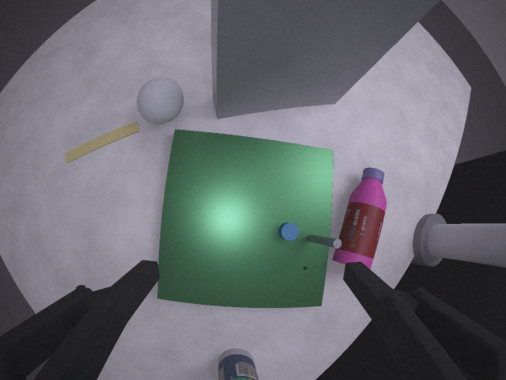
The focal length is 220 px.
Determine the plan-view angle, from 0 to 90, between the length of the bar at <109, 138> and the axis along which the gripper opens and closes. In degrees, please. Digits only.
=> 20
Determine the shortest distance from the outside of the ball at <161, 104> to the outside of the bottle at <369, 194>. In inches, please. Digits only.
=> 9
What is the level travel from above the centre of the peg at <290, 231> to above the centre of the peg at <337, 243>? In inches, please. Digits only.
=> 1
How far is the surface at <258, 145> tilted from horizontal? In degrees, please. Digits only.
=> 0
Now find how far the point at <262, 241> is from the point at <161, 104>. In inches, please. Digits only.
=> 7
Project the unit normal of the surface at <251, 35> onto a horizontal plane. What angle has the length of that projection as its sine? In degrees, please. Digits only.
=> 90
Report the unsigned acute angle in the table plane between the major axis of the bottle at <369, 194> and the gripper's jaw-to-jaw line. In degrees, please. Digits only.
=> 72
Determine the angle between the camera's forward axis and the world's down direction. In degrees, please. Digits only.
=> 11
